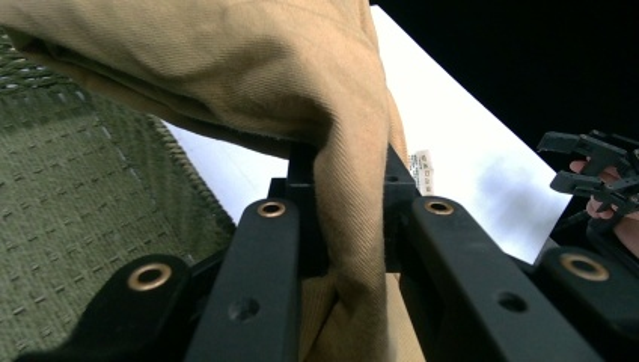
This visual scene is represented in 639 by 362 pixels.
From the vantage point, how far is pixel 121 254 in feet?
0.845

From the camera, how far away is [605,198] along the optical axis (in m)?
0.342

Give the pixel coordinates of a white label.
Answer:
[422,171]

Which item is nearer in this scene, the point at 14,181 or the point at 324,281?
the point at 324,281

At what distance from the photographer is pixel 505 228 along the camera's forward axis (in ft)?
1.444

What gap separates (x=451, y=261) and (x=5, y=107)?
381 millimetres

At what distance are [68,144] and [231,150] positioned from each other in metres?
0.142

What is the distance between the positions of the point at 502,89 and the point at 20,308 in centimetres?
95.5

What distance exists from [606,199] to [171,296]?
1.425 feet

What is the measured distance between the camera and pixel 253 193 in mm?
331

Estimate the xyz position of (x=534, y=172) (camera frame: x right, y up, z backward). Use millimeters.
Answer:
(355, 14, -539)

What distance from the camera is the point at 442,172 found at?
45.6 cm

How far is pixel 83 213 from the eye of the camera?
0.263m

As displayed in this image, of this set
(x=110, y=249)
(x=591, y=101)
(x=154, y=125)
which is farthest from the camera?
(x=591, y=101)

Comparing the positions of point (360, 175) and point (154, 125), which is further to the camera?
point (154, 125)

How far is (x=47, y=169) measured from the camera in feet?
0.890

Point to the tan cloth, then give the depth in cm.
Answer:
[347, 219], 8.0 cm

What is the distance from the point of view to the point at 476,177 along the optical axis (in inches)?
18.83

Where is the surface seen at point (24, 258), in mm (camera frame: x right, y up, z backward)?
(-213, -56, -234)
